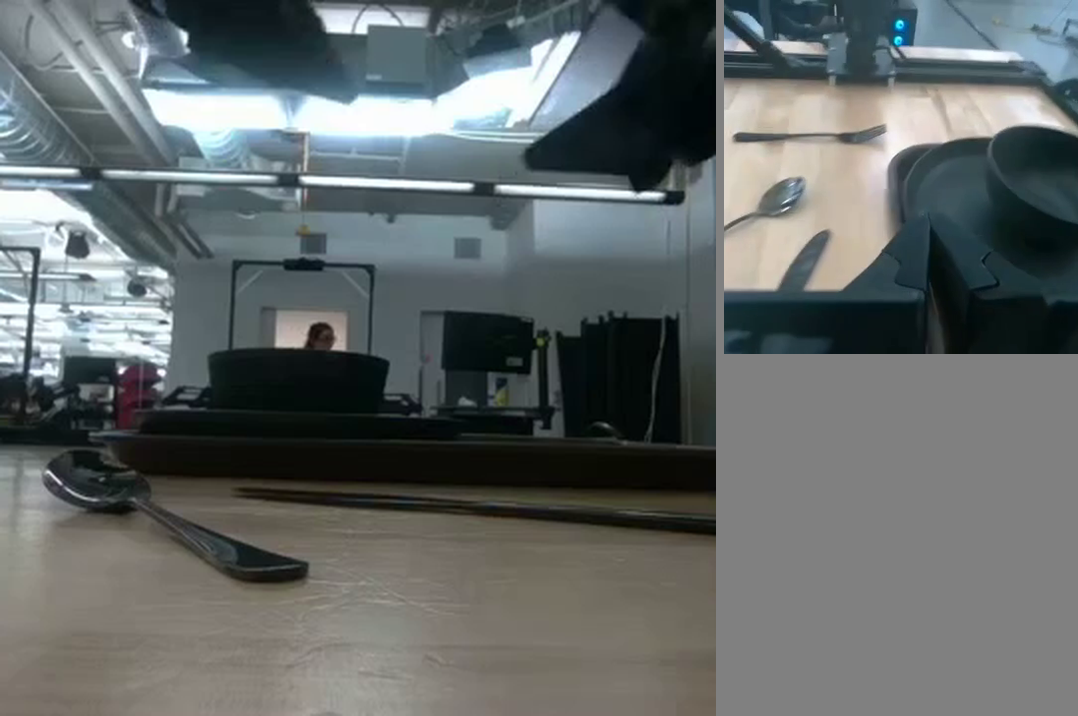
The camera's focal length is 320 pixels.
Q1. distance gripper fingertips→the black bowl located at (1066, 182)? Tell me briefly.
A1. Roughly 0.307 meters.

